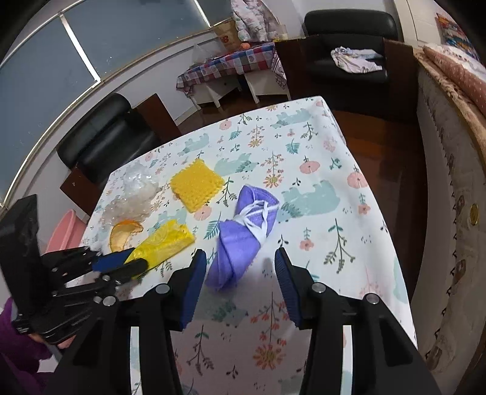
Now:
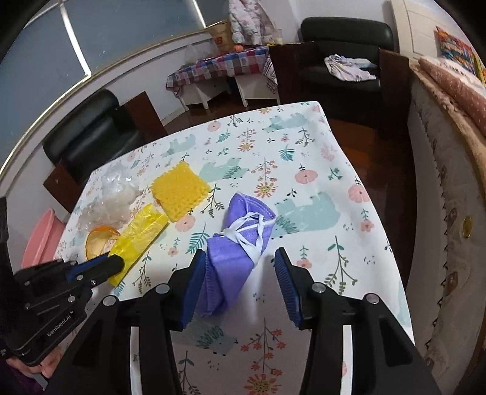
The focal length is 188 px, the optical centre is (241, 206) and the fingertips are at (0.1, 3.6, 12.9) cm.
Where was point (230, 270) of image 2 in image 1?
[238, 248]
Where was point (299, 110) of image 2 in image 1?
[303, 105]
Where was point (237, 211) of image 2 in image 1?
[246, 200]
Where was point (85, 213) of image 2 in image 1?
[108, 209]
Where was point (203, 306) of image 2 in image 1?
[214, 280]
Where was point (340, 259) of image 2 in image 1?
[339, 238]
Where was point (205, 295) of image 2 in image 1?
[217, 271]
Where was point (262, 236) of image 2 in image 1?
[267, 220]
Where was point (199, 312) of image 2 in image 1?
[214, 287]
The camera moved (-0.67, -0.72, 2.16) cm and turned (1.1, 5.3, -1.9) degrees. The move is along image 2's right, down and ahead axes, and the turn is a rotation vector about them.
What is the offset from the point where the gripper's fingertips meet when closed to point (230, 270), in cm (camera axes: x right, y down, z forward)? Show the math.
Match in image 1: (238, 248)
Lens distortion: too large to triangulate
Depth ≈ 11.5 cm
Right of the camera ≈ -0.7 cm
Down from the camera ≈ 4.1 cm
Offset = (right, down, depth) − fingertips = (-0.7, 4.1, 11.5) − (0.1, 3.6, 12.9) = (-0.8, 0.5, -1.4) cm
Between the fingers? yes
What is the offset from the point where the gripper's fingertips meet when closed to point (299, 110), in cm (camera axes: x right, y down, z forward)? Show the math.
Match in image 1: (303, 105)
Lens distortion: too large to triangulate
Depth ≈ 25.5 cm
Right of the camera ≈ 8.9 cm
Down from the camera ≈ -15.0 cm
Offset = (right, down, depth) − fingertips = (8.9, -15.0, 25.5) − (0.1, 3.6, 12.9) = (8.8, -18.6, 12.6) cm
Between the fingers? no
